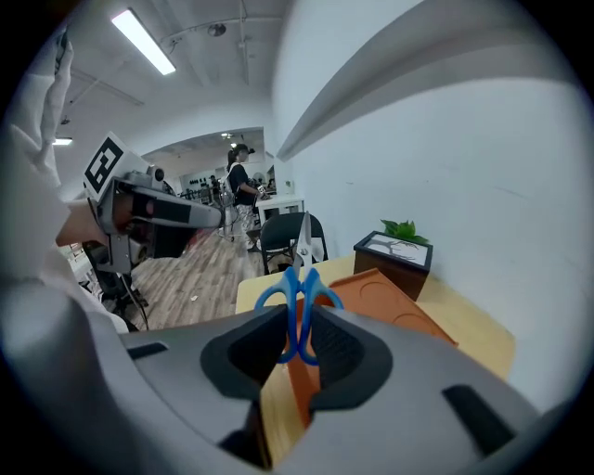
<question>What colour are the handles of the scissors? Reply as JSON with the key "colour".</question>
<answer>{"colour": "blue"}</answer>
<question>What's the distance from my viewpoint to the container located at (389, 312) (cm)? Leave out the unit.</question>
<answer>23</answer>
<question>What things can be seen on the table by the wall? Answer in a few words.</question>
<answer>An orange tray and a dark box with green leaves by it</answer>
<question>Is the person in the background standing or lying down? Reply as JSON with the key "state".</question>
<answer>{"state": "standing"}</answer>
